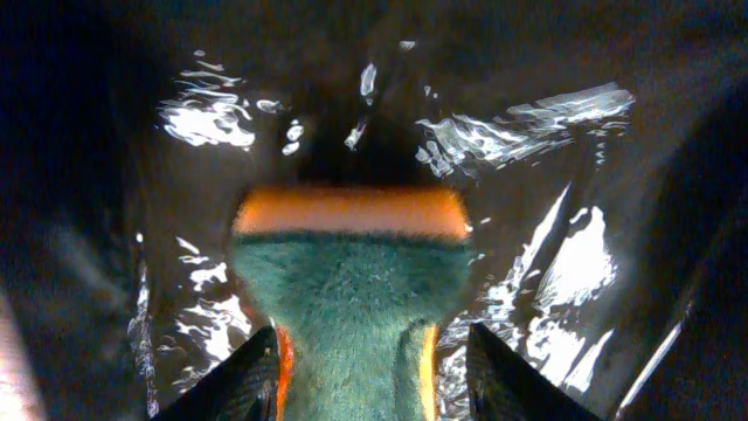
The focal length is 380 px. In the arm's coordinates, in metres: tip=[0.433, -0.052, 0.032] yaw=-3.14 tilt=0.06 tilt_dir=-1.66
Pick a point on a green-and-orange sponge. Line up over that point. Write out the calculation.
Green-and-orange sponge: at (352, 281)
Spot straight below the gripper: (372, 345)
Offset right in the picture ≈ -0.005 m
Offset up in the picture ≈ 0.018 m
Picture right, in the arm's axes = (cos(yaw), sin(yaw)) = (cos(-3.14), sin(-3.14)) = (-1.000, -0.002)
Picture up, in the arm's axes = (-sin(yaw), cos(yaw)) = (0.002, -1.000)
Move = offset right · picture right + offset up · picture up = -0.005 · (-1.000, -0.002) + 0.018 · (0.002, -1.000) = (0.005, -0.018) m
Target = tip + move = (0.433, -0.052) + (0.005, -0.018) = (0.438, -0.070) m
Length of the move = √(0.005² + (-0.018)²) = 0.019 m
Lined up to begin with (within 0.02 m)? 0.019 < 0.02, so yes
